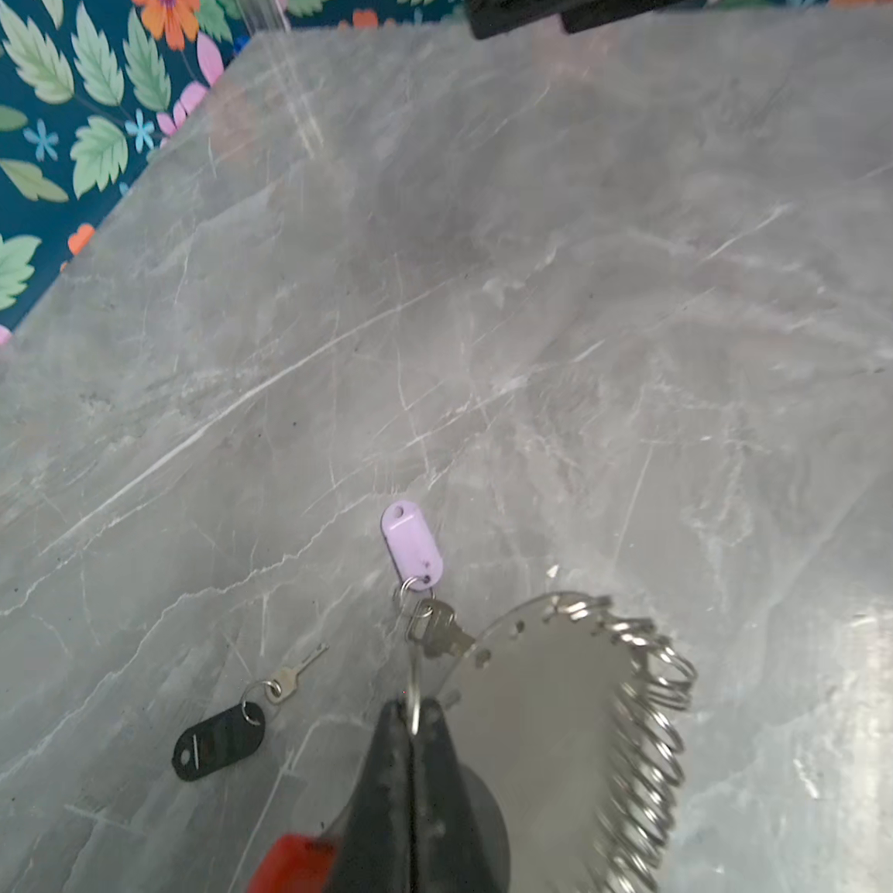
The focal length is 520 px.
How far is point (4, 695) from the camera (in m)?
0.287
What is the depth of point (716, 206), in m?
0.326
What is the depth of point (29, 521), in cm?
34.1
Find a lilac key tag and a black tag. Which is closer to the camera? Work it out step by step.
Lilac key tag: pixel (407, 533), depth: about 27.4 cm
Black tag: pixel (225, 736), depth: about 24.6 cm
Compare the depths: 24.6 < 27.4
Closer to the camera: black tag
